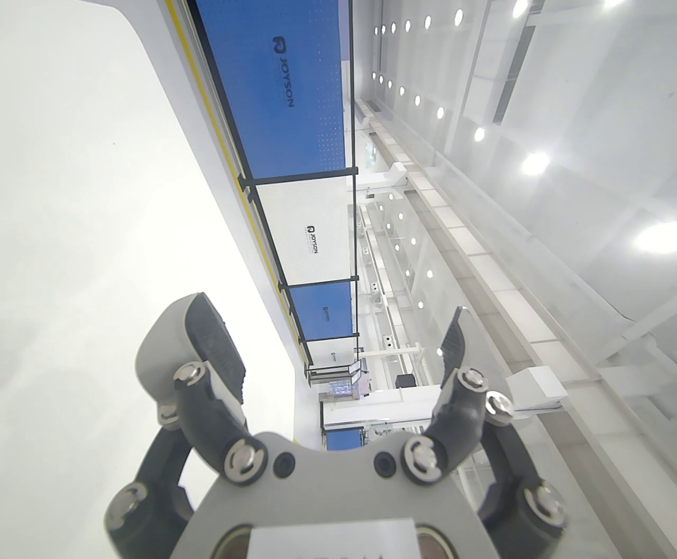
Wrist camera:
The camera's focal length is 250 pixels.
Query: In this photo, does the spot at pixel <571, 275> lie less than 200 centimetres from the point the shot was taken from? Answer yes or no.
Result: No.
Query: How much more distant from the viewpoint is the spot at pixel <587, 372> than the spot at pixel <340, 202>?
Result: 91 centimetres.
Query: If I drew a straight line from the spot at pixel <308, 169> to the spot at pixel <340, 202>, how long would it be?
Result: 42 centimetres.
